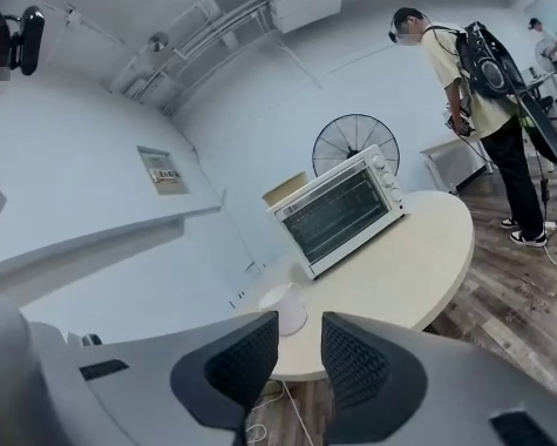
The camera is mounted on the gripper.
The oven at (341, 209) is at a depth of 530 millimeters.
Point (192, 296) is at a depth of 1260 millimeters.
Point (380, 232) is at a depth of 536 millimeters.
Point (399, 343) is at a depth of 59 millimeters.
